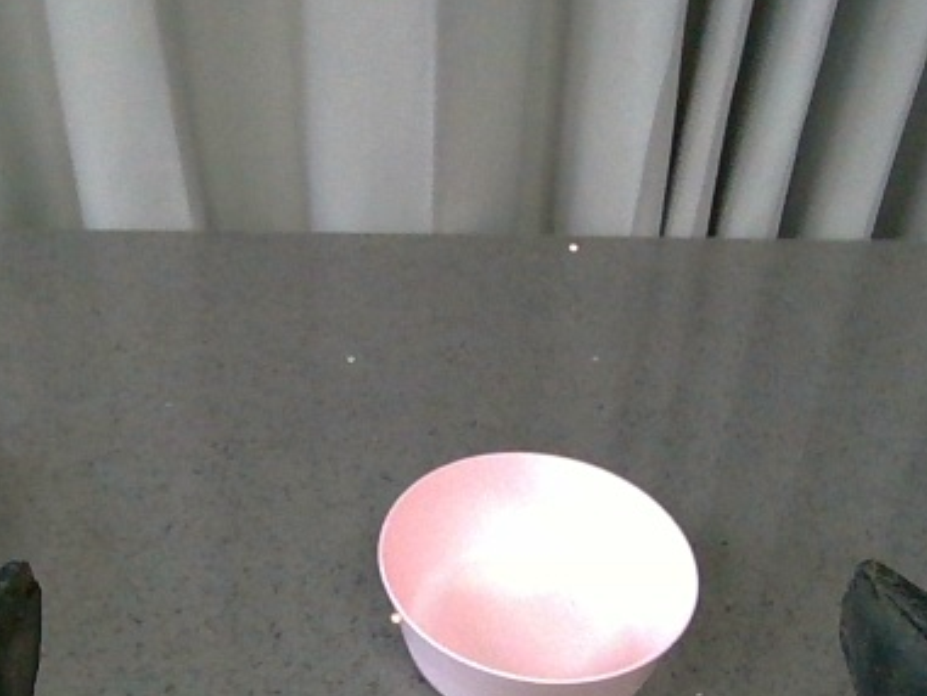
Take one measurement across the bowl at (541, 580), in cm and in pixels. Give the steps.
Physical span ≈ 12.2 cm
Opposite edges: (388, 591), (697, 591)
Span in pixels = 697 - 388 = 309 px
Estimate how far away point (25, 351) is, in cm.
60.0
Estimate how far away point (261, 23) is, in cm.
67.0
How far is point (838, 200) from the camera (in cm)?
70.0
